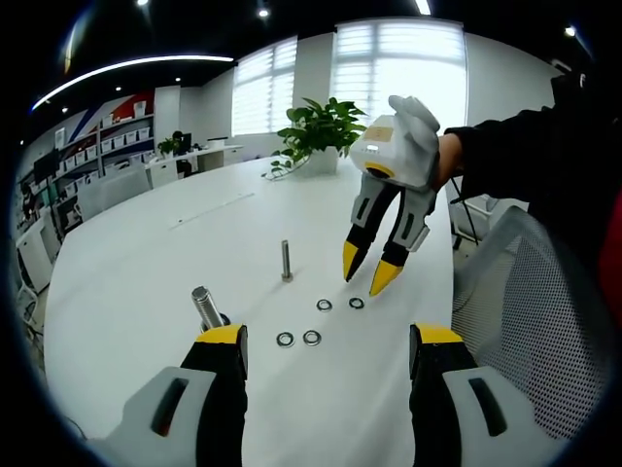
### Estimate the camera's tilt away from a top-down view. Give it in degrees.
62°

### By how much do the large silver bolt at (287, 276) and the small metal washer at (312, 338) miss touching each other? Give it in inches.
3.6 in

